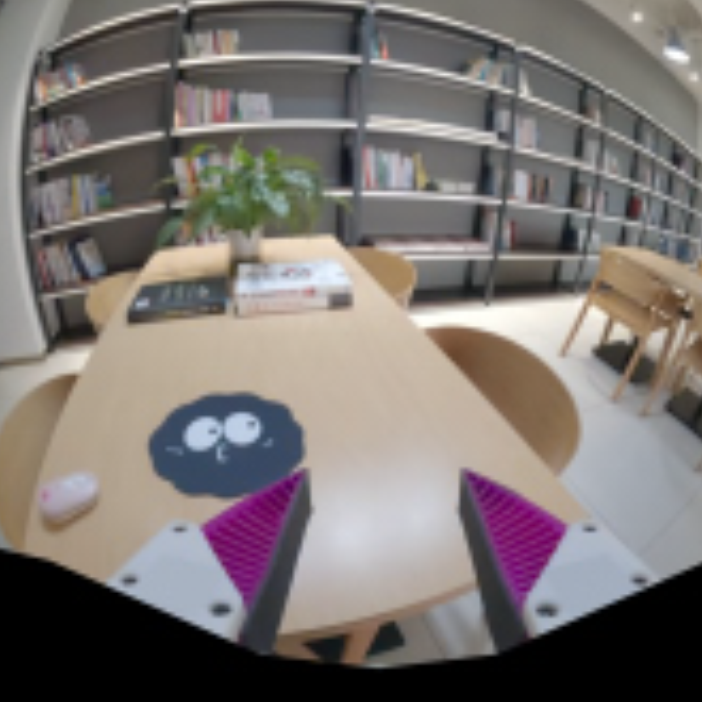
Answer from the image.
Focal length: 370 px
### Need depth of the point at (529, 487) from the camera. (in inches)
16.7

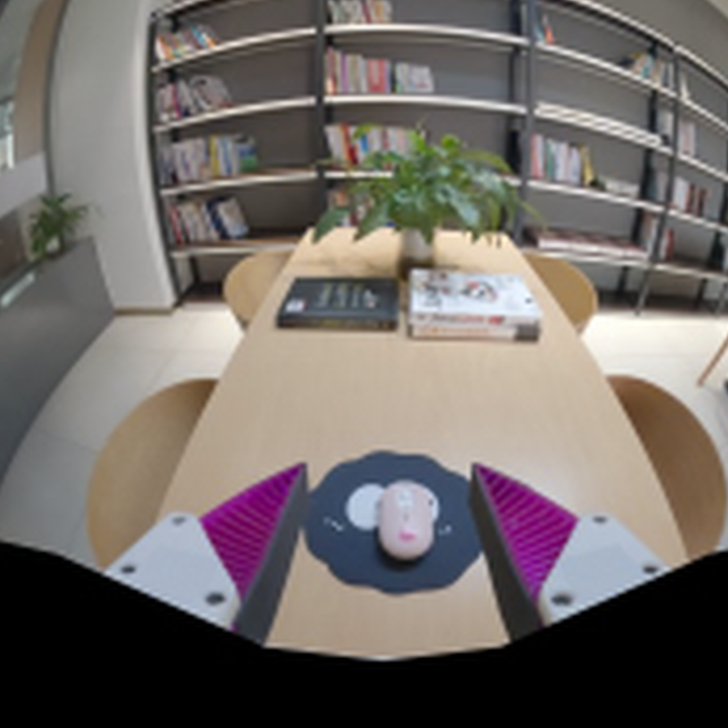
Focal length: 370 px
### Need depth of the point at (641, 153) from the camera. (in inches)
65.7

